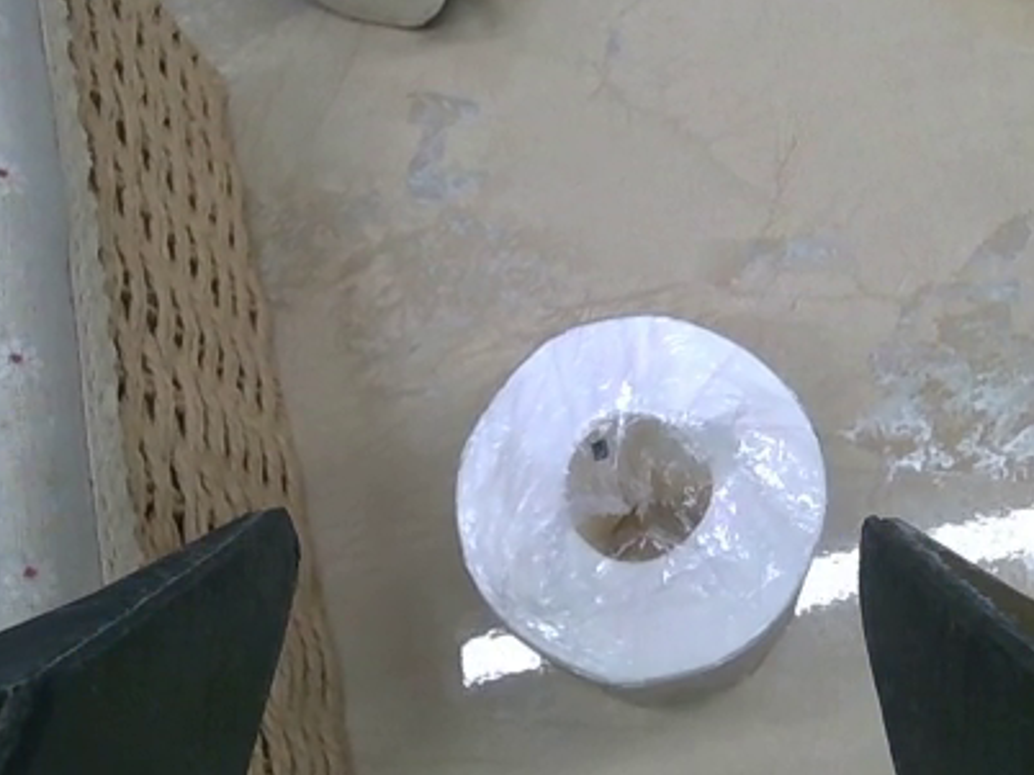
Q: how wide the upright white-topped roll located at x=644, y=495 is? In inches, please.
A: About 3.8 inches, judging by the image.
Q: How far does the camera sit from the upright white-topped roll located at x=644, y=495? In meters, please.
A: 0.265 meters or so.
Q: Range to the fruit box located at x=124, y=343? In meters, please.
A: 0.272 meters or so.
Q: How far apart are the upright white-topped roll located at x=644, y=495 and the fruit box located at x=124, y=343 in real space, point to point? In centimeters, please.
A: My estimate is 14.8 centimeters.
